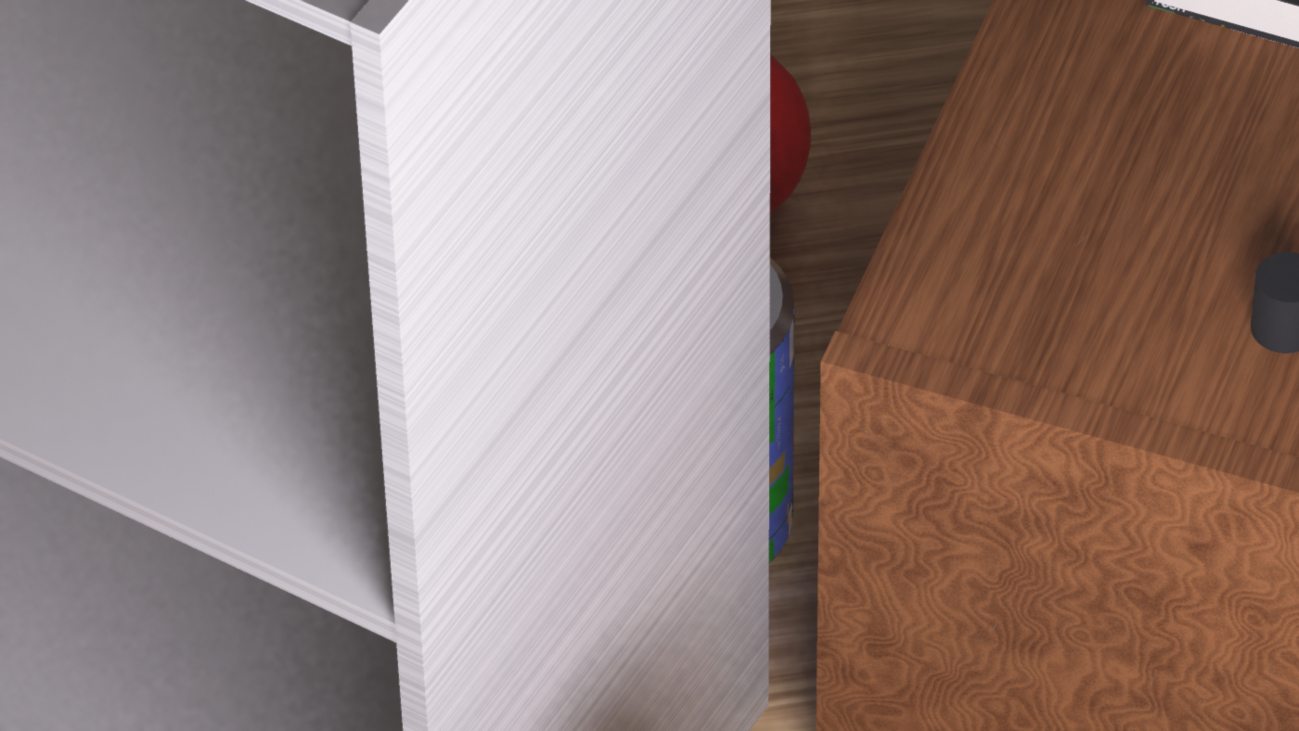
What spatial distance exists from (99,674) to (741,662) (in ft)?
0.75

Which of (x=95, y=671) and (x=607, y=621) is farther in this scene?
(x=95, y=671)

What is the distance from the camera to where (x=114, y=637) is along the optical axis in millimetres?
2066

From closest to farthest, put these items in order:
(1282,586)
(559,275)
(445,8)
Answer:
(445,8), (559,275), (1282,586)

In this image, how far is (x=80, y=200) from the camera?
1856 millimetres

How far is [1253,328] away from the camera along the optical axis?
1869 millimetres

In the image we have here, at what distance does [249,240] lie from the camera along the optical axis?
6.050ft

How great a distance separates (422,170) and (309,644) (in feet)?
1.59

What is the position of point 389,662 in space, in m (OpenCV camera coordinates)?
(-0.091, 0.104, 2.057)

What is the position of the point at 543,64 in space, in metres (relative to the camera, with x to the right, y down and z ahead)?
(-0.030, -0.084, 1.652)

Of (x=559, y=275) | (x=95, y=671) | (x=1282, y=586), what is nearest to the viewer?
(x=559, y=275)

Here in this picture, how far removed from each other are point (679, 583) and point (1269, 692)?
7.66 inches

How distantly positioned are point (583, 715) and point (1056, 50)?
275mm

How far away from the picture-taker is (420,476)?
169.1 cm

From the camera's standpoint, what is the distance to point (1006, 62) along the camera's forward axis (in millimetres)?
1952

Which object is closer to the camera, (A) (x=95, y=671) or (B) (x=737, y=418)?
(B) (x=737, y=418)

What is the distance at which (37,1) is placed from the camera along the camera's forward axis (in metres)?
1.91

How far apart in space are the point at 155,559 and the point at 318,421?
0.31 meters

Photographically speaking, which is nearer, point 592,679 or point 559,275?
point 559,275

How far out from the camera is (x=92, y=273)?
6.024 feet

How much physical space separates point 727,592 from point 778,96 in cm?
26.1

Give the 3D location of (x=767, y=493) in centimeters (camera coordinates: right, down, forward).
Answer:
(3.9, 4.3, 196.5)

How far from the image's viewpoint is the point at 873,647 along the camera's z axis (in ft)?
6.45
